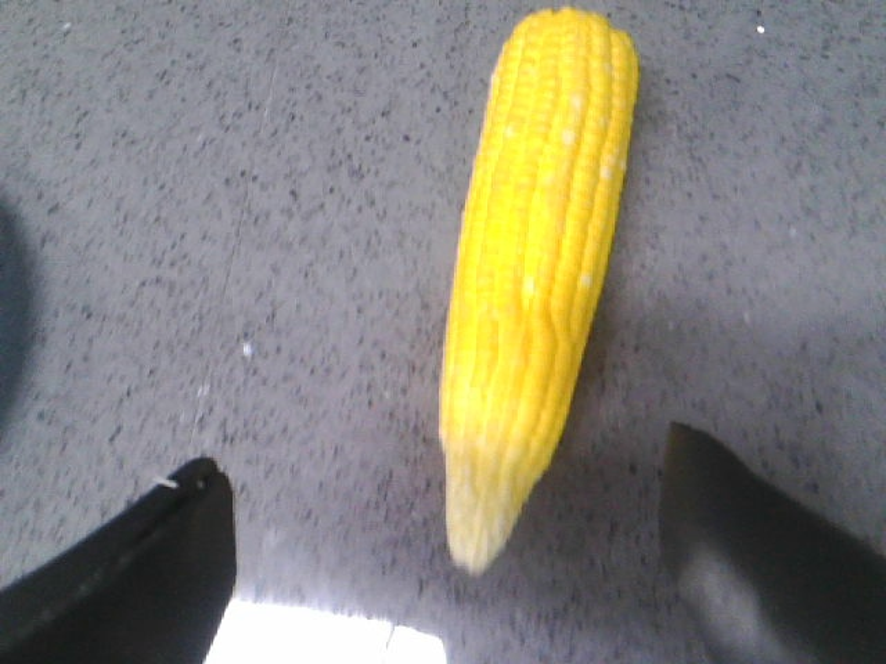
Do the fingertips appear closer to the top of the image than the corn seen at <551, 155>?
no

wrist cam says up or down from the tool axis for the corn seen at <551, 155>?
up

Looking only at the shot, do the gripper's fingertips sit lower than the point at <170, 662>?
no

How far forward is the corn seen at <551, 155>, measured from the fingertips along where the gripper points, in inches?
4.8 inches

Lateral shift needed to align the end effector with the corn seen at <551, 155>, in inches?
right 1.3 inches

